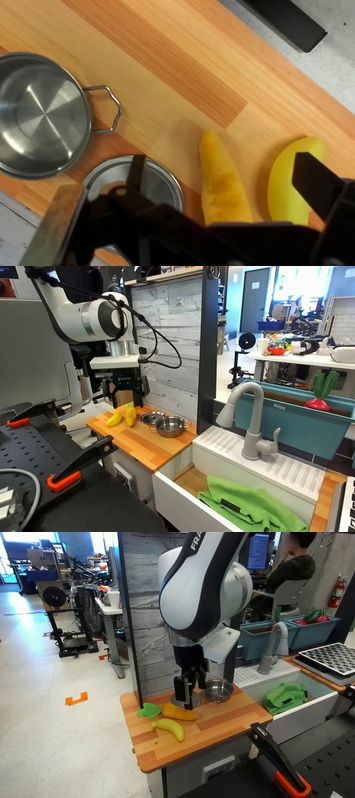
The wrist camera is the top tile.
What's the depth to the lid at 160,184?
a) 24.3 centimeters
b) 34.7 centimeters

a)

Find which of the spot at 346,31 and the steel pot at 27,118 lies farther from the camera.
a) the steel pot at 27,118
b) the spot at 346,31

b)

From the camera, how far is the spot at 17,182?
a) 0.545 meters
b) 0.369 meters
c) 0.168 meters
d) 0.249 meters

d)

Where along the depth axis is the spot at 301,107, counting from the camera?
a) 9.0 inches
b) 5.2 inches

a)

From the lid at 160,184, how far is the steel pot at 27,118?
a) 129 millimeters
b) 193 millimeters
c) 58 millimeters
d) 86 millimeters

a)

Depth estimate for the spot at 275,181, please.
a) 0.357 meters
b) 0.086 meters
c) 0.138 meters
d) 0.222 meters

d)

